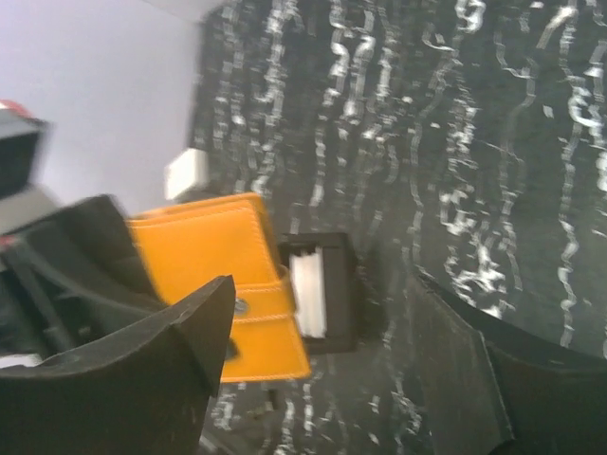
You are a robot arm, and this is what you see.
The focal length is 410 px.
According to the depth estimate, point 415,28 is 17 inches from the camera.
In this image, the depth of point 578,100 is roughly 12 inches.
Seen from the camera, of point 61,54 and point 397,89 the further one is point 61,54.
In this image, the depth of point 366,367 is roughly 17 inches.
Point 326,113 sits 20 inches from the camera.
